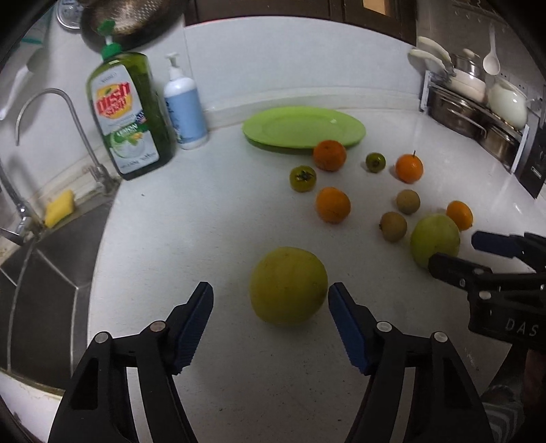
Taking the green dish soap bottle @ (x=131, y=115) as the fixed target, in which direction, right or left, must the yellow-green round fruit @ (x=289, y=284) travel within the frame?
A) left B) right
A
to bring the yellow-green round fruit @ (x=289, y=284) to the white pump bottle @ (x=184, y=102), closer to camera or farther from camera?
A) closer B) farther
B
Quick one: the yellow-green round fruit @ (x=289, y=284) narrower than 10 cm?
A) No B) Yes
B
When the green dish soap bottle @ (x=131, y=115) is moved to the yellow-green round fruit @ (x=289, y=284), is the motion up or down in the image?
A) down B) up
A
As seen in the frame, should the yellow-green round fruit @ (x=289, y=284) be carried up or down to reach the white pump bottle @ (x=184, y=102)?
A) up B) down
A
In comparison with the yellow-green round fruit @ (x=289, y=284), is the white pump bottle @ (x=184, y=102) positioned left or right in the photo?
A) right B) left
B
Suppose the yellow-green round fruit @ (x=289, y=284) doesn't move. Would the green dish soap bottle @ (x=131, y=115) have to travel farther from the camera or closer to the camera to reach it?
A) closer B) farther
A
